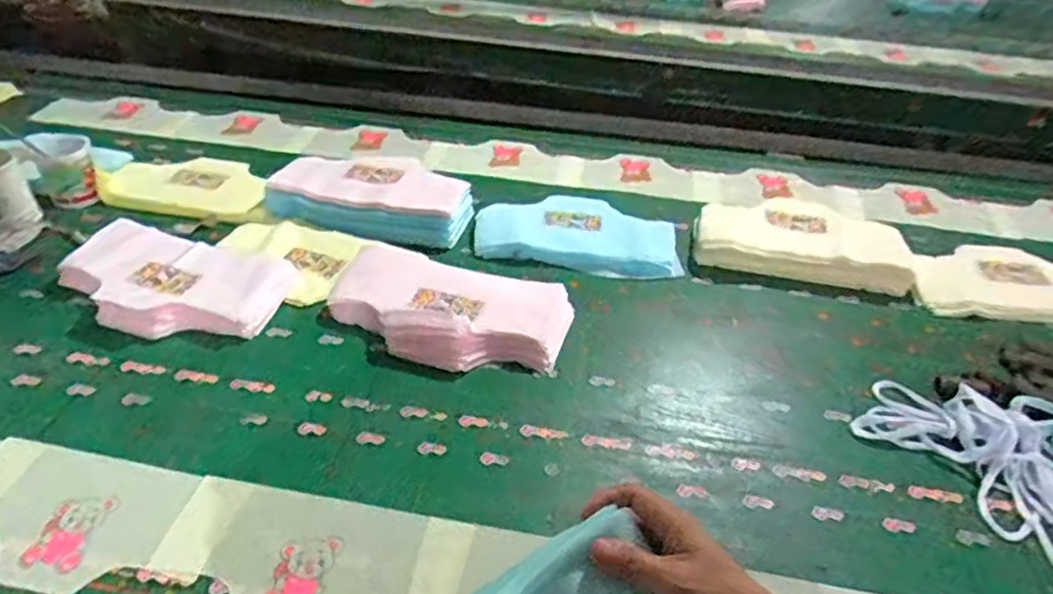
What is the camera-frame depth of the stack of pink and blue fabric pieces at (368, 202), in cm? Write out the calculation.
Edges: (270, 176), (472, 218)
Real size across the line of sight ≈ 35.9 cm
Apparent size = √((472 − 270)² + (218 − 176)²) = 206 px
Focal length ≈ 670 px
Depth = focal length × real size ÷ apparent size = 670 × 35.9 ÷ 206 = 116.8 cm
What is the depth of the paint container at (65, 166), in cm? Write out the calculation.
Edges: (22, 140), (89, 140)
Real size across the line of sight ≈ 11.6 cm
Apparent size = 89 − 22 = 67 px
Depth = focal length × real size ÷ apparent size = 670 × 11.6 ÷ 67 = 116.0 cm
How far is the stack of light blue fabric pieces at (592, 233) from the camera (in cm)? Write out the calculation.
Edges: (474, 218), (676, 250)
Real size across the line of sight ≈ 35.0 cm
Apparent size = √((676 − 474)² + (250 − 218)²) = 205 px
Depth = focal length × real size ÷ apparent size = 670 × 35.0 ÷ 205 = 114.4 cm
